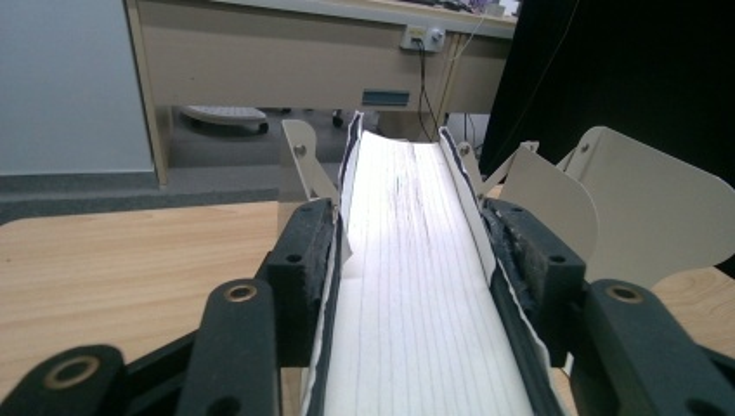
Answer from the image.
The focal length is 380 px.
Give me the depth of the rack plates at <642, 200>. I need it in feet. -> I'd say 1.1 ft.
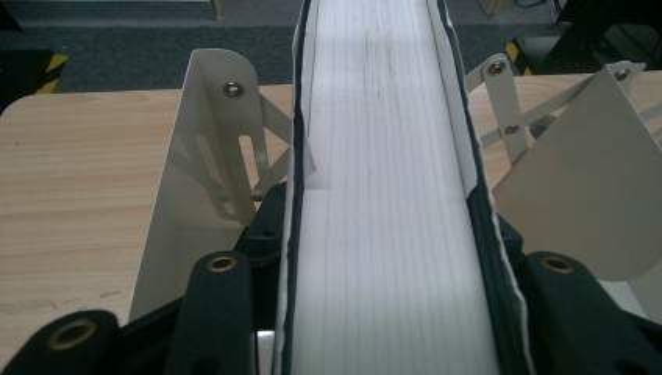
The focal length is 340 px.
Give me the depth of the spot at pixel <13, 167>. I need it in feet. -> I'd say 1.0 ft.
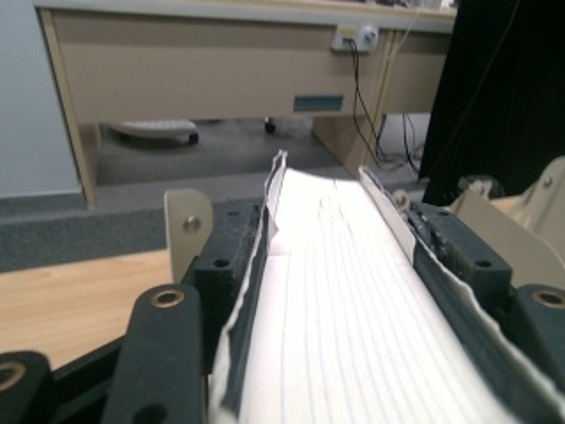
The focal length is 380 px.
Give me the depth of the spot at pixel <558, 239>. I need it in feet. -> I'd say 1.0 ft.
